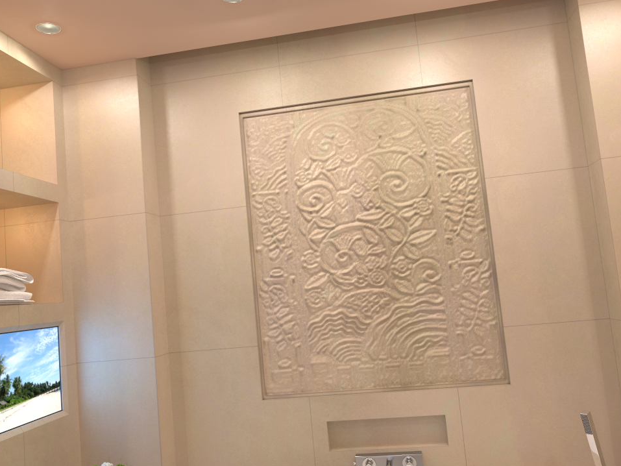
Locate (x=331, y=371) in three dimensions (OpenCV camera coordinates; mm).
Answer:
(95, 616, 2558)

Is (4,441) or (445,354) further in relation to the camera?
(445,354)

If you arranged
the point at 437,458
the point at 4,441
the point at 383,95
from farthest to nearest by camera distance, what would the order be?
the point at 383,95 → the point at 437,458 → the point at 4,441

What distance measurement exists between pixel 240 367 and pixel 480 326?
1.07m

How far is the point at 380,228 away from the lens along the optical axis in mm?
2581

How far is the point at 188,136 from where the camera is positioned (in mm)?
2728

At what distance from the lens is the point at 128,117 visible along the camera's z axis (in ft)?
8.59

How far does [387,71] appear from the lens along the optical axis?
8.57 feet

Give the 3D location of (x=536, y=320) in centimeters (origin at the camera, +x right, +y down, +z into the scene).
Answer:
(95, 37, 242)

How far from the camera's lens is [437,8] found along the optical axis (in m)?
2.44

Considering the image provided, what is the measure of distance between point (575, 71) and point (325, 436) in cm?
191

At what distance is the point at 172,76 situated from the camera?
277 centimetres

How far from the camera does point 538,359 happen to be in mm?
2411

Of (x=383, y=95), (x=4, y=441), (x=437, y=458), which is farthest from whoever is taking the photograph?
(x=383, y=95)

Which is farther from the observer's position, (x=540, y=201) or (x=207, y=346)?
(x=207, y=346)

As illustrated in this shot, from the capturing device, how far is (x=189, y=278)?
267cm

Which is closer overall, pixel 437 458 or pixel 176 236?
pixel 437 458

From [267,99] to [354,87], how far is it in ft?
1.35

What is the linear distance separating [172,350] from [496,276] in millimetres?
1484

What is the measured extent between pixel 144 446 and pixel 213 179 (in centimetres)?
122

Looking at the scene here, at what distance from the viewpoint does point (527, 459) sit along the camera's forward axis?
2383mm

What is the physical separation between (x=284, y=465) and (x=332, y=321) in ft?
2.18

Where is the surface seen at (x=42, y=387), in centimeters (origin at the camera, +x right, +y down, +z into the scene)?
(-109, 63, 233)
